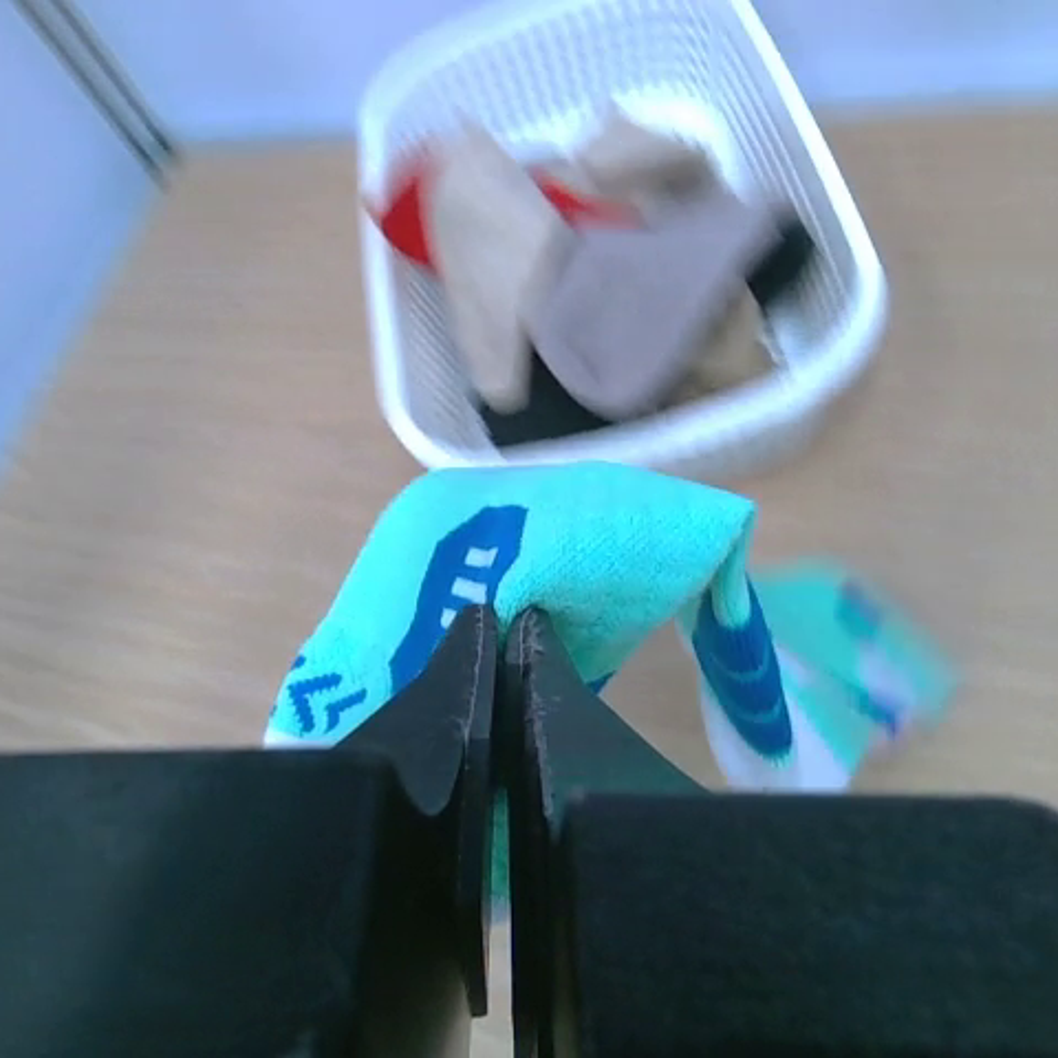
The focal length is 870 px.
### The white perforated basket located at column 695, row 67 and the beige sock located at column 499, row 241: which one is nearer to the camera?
The beige sock, it seems.

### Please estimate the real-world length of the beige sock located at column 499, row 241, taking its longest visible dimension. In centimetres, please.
I'd put the beige sock located at column 499, row 241 at 11.5 centimetres.

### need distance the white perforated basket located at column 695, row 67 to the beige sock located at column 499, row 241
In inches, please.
Somewhere around 9.2 inches.

